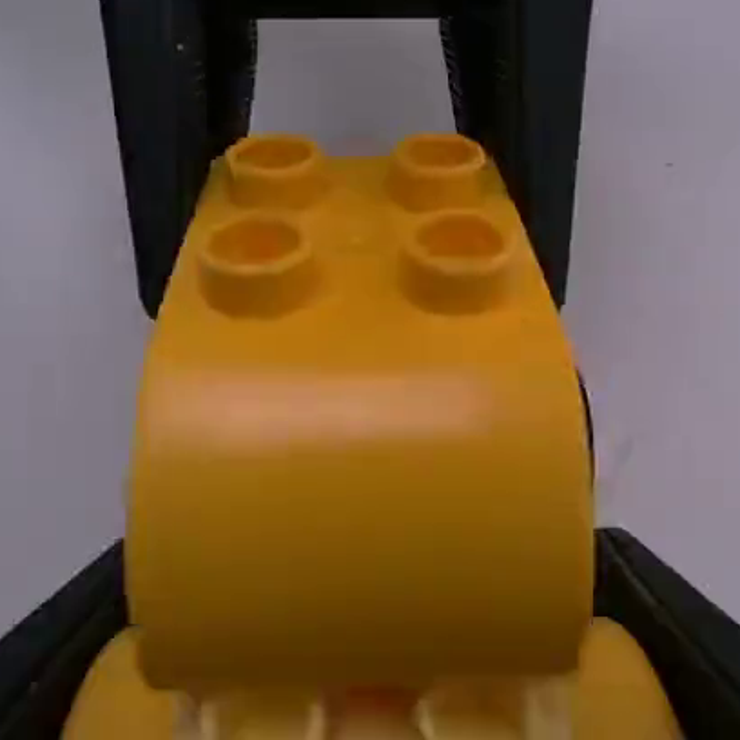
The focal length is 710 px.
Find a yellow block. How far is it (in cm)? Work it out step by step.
Pixel: (361, 508)
Edges: (139, 414), (581, 404)
Apparent size = sqrt((581 - 139)^2 + (414 - 404)^2) = 442 px
True size ≈ 3.4 cm
Distance = focal length * true size / apparent size = 710 * 3.4 / 442 = 5.5 cm
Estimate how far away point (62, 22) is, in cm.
26.2
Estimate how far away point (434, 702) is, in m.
0.06
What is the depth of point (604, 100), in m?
0.22
